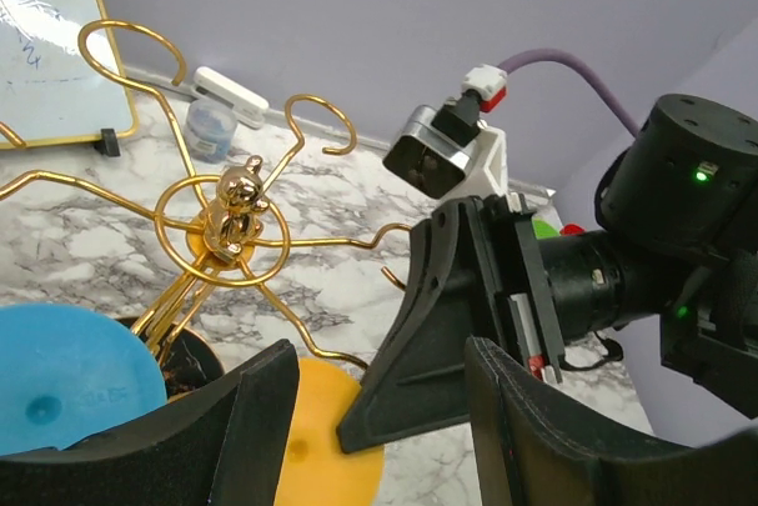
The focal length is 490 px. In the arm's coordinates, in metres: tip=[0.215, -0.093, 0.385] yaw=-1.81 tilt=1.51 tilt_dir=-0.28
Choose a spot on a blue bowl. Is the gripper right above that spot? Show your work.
Blue bowl: pixel (79, 375)
Going straight down, the gripper lands at: (301, 416)
Gap right in the picture ≈ -0.079 m
Gap up in the picture ≈ 0.002 m
Picture right, in the arm's axes = (cos(yaw), sin(yaw)) = (cos(-1.81), sin(-1.81)) = (-0.237, -0.972)
Picture up, in the arm's axes = (-sin(yaw), cos(yaw)) = (0.972, -0.237)
Move = gap right * picture right + gap up * picture up = -0.079 * (-0.237, -0.972) + 0.002 * (0.972, -0.237) = (0.021, 0.076) m
Goal = tip + move = (0.215, -0.093) + (0.021, 0.076) = (0.236, -0.017) m
Distance to move = sqrt(0.021^2 + 0.076^2) = 0.079 m
Lined up (within 0.02 m)? 0.079 >= 0.02, so no
